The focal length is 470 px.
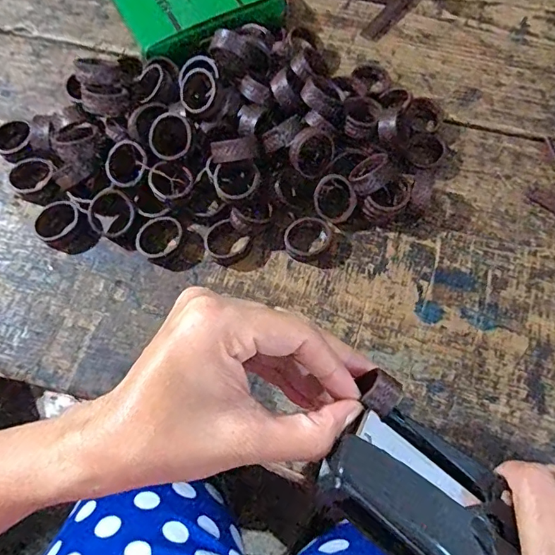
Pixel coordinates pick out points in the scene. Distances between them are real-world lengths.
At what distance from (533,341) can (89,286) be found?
1.036 feet

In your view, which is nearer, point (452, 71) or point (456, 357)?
point (456, 357)

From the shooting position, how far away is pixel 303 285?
13.21 inches

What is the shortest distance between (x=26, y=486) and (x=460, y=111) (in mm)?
386

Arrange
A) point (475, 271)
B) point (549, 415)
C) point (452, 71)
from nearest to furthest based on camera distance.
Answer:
1. point (549, 415)
2. point (475, 271)
3. point (452, 71)

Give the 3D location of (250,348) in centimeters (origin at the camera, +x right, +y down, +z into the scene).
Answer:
(-1.1, 2.9, 19.2)

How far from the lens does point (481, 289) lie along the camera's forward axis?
0.327 m

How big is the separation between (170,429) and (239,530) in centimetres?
33.1

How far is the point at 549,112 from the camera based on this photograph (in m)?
0.377

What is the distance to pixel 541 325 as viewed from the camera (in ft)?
1.033

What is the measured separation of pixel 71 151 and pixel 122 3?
0.167 metres

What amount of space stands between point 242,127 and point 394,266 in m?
0.149

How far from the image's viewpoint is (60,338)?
1.099 feet

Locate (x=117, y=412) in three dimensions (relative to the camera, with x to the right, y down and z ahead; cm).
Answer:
(-6.6, 5.6, 19.8)

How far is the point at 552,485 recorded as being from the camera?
20.1 cm

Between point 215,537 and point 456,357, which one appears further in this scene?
point 215,537

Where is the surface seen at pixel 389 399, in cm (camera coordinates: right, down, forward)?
(5.2, 5.6, 21.2)

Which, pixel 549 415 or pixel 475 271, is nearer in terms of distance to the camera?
pixel 549 415

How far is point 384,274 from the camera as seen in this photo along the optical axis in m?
0.334

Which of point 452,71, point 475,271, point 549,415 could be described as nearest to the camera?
point 549,415

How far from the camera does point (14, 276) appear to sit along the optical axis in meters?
0.354

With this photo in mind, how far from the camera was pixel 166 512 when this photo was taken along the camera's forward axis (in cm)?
43.7

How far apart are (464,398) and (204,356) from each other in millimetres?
200
